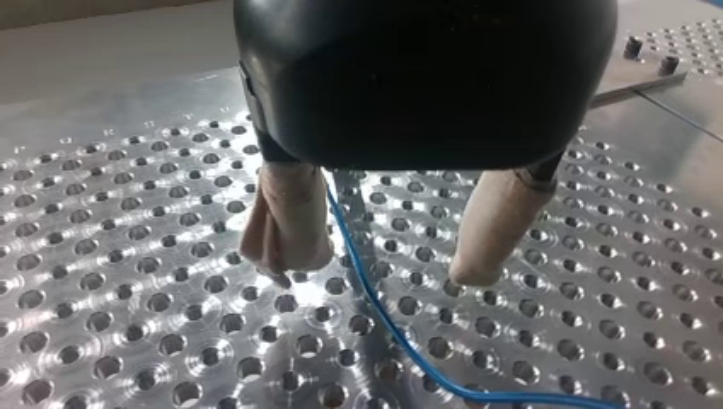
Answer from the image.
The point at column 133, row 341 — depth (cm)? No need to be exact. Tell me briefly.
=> I'd say 17 centimetres.
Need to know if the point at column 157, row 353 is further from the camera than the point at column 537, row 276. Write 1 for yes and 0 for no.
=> 0
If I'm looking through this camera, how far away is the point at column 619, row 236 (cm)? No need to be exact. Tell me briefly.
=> The camera is 23 centimetres from the point at column 619, row 236.
